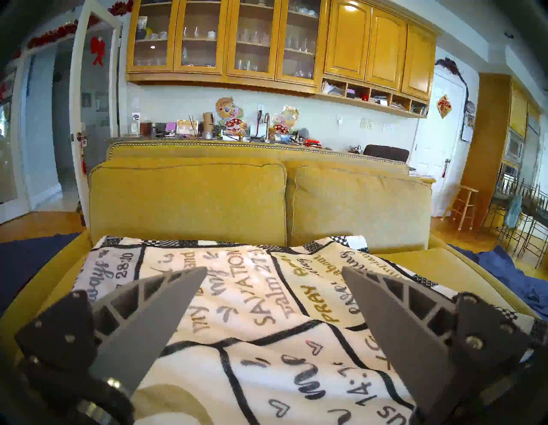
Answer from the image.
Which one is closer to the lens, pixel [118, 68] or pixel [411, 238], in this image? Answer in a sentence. Pretty sure it's pixel [411, 238].
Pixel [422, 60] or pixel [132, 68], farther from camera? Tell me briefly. pixel [422, 60]
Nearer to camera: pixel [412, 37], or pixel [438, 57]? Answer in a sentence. Pixel [412, 37] is nearer the lens.
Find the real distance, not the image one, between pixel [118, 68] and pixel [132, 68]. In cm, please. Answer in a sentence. I'd say 39 centimetres.
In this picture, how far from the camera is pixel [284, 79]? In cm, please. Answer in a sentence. It's 176 centimetres away.
